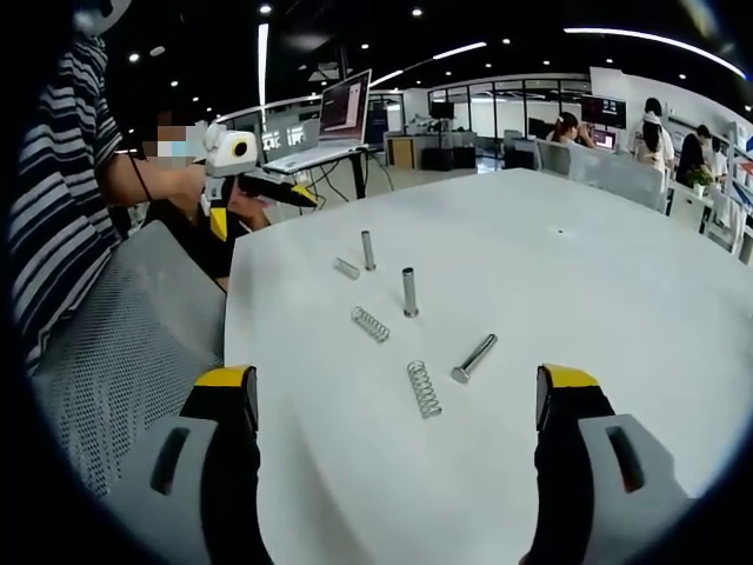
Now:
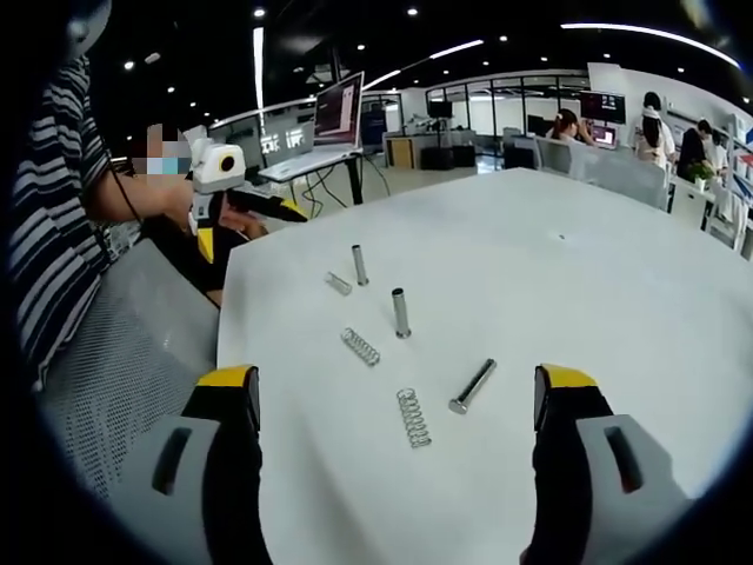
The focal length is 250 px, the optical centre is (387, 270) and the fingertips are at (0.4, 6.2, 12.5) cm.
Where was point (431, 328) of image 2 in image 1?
[437, 309]
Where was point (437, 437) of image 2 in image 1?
[444, 408]
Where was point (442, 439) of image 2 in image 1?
[448, 414]
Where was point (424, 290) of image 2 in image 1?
[429, 275]
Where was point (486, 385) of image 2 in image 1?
[487, 357]
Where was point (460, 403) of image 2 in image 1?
[463, 371]
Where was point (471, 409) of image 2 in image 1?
[472, 379]
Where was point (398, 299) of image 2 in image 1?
[408, 278]
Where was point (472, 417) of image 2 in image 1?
[473, 391]
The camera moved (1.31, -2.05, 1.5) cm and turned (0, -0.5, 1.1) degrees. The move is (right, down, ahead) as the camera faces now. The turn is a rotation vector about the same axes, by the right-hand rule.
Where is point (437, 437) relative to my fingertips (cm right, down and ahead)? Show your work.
Same point in image 1: (444, 408)
Lens distortion: too large to triangulate
Estimated depth ≈ 16.0 cm
Right of the camera ≈ 3.9 cm
Down from the camera ≈ 13.0 cm
Offset = (right, down, depth) - fingertips = (3.9, 13.0, 16.0) - (0.4, 6.2, 12.5) = (3.5, 6.8, 3.5) cm
Is that point where the fingertips would close? no
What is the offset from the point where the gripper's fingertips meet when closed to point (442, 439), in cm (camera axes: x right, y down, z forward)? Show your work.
Same point in image 1: (448, 414)
Lens distortion: too large to triangulate
Estimated depth ≈ 15.7 cm
Right of the camera ≈ 4.3 cm
Down from the camera ≈ 13.1 cm
Offset = (right, down, depth) - fingertips = (4.3, 13.1, 15.7) - (0.4, 6.2, 12.5) = (3.9, 6.9, 3.2) cm
Is that point where the fingertips would close? no
